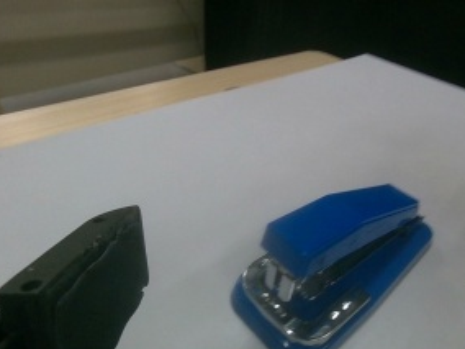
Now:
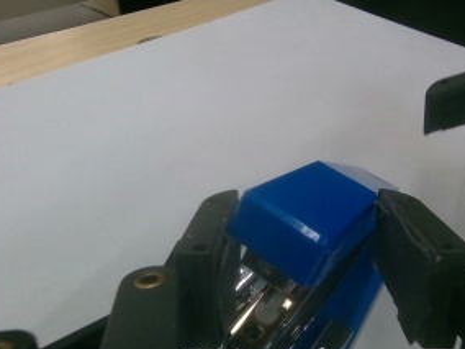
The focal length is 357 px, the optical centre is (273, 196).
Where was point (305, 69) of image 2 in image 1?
[358, 116]
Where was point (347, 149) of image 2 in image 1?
[387, 179]
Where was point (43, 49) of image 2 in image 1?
[154, 92]
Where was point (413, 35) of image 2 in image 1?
[461, 93]
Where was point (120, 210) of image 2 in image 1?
[205, 202]
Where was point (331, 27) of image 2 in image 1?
[385, 84]
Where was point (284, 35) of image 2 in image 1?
[342, 89]
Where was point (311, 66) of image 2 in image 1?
[364, 114]
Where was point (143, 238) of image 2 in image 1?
[220, 222]
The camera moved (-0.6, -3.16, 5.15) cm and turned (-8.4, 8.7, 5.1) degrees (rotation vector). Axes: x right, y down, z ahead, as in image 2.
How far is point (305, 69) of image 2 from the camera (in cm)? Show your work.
In image 1: (358, 116)
Lens distortion: small
Without the rotation = (358, 116) rotated by (8.4, -8.7, -5.1) degrees = (295, 56)
Parallax in y = 56 - 69 = -13 px
Pixels from centre = 56 - 196 = -140 px
Depth = (focal length * move down - pixels from centre * move ahead) / parallax = (357 * (-3.16) - (-140) * 5.15) / (-13) = (-1128.12 - (-721)) / (-13) = -407.12 / (-13) = 31.3 cm
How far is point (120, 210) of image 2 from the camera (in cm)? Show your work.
In image 1: (205, 202)
Lens distortion: small
Without the rotation = (205, 202) rotated by (8.4, -8.7, -5.1) degrees = (144, 157)
Parallax in y = 157 - 210 = -53 px
Pixels from centre = 157 - 196 = -39 px
Depth = (focal length * move down - pixels from centre * move ahead) / parallax = (357 * (-3.16) - (-39) * 5.15) / (-53) = (-1128.12 - (-200.85)) / (-53) = -927.27 / (-53) = 17.5 cm
